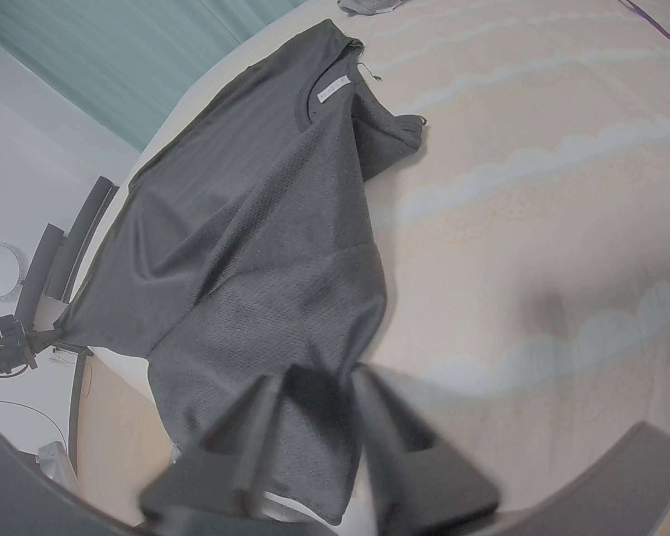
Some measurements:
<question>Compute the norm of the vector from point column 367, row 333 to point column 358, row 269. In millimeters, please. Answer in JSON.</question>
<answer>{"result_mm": 33}</answer>
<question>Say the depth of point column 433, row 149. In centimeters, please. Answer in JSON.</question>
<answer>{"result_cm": 11.2}</answer>
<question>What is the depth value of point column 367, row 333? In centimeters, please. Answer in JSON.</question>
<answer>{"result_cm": 11.8}</answer>
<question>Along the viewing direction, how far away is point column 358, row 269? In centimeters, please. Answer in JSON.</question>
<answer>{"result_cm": 12.4}</answer>
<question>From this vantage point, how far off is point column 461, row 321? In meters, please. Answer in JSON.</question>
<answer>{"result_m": 0.081}</answer>
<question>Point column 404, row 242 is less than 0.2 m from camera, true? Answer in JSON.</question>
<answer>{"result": true}</answer>
